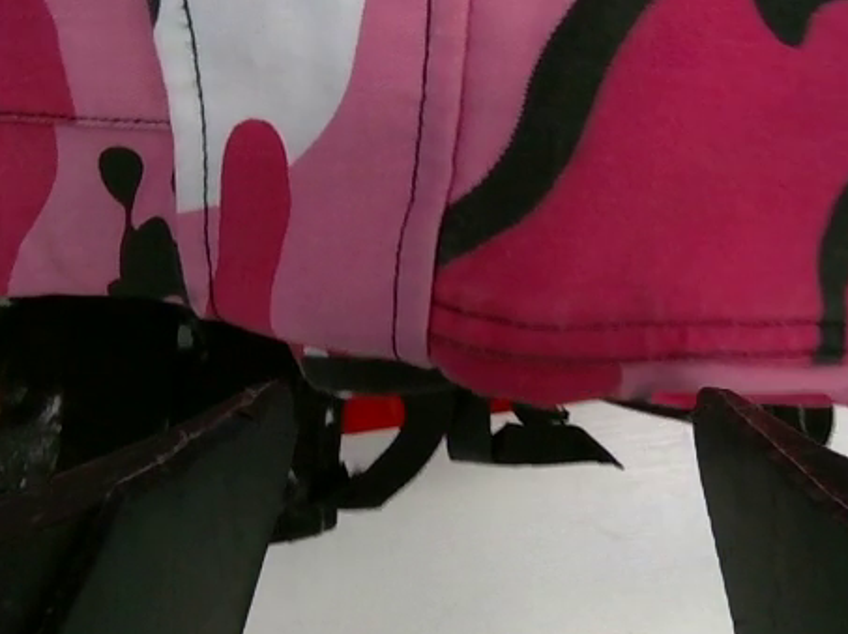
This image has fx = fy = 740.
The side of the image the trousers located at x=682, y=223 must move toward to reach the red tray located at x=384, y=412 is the left.
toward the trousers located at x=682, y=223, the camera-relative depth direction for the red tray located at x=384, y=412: closer
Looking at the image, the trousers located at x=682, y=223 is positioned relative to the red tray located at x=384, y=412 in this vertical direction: up.
